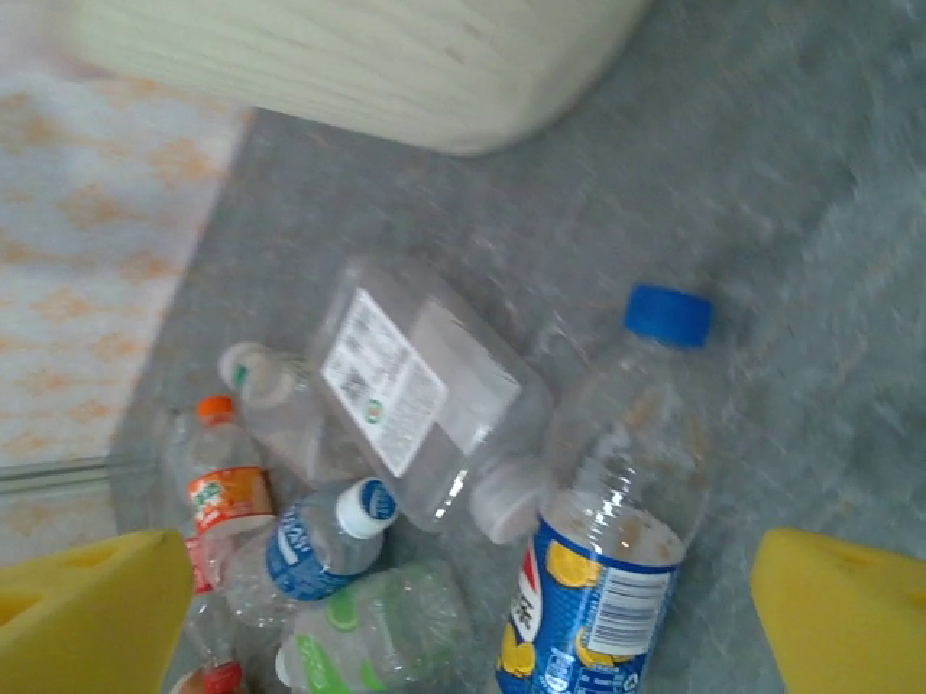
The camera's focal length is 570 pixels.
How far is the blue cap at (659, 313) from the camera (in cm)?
20.1
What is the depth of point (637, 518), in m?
0.207
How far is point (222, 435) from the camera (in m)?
0.471
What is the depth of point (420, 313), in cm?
27.9
